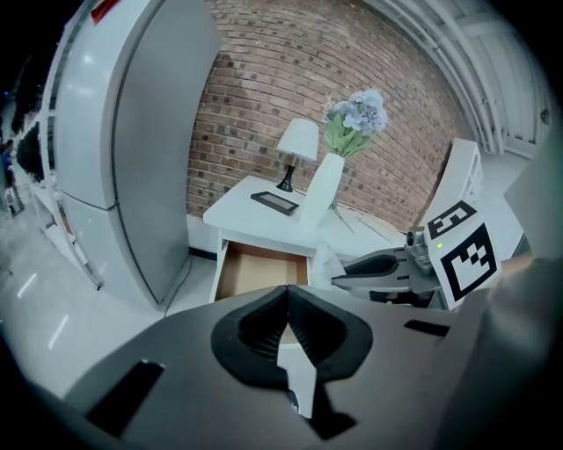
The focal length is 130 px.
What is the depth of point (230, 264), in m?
0.46
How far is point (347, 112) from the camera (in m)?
0.22
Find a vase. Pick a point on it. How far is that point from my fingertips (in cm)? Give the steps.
Where the fingertips would meet: pixel (292, 284), depth ≈ 11.0 cm
Vase: pixel (323, 188), depth ≈ 32.6 cm
Ahead = object depth - fingertip depth = 32.6 - 11.0 = 21.6 cm
Right of the fingertips ≈ 9.5 cm
Down from the fingertips ≈ -14.3 cm
Distance = √(ahead² + right² + down²) = √(21.6² + 9.5² + (-14.3)²) = 27.6 cm
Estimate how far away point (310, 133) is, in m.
0.54
